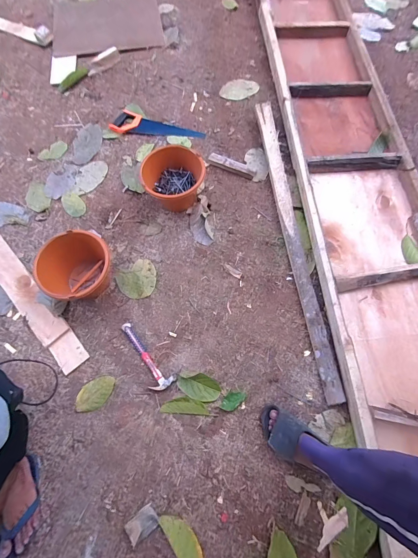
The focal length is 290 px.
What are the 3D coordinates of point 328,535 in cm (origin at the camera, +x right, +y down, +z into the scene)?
(34.4, 73.7, 83.8)

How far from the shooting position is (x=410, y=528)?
47.8 centimetres

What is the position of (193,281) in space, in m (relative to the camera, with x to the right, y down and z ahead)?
(-0.059, 0.008, 1.128)

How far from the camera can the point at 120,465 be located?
0.909 meters

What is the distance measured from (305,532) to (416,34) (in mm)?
2498

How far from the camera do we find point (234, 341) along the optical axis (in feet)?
3.414

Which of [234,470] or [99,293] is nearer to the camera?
[234,470]

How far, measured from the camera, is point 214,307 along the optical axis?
1.091 m

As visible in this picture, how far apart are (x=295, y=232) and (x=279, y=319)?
35.5cm

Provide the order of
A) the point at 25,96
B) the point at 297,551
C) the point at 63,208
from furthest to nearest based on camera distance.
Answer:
the point at 25,96 > the point at 63,208 > the point at 297,551

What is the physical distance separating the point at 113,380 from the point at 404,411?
943 millimetres

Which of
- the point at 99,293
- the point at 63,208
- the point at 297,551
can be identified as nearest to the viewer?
the point at 297,551

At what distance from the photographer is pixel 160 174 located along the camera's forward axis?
120.5 cm

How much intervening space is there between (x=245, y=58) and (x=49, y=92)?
1.038 meters

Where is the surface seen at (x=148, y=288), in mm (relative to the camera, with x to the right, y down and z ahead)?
(-232, 36, 1116)

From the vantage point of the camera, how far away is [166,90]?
1.506 meters

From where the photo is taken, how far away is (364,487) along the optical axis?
0.563 meters

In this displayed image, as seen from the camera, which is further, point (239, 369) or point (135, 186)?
point (135, 186)

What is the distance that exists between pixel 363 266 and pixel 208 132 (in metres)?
0.924

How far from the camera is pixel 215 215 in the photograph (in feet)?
4.007

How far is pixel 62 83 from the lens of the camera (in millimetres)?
1492

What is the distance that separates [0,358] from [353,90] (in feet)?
6.375

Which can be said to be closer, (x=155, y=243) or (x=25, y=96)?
(x=155, y=243)
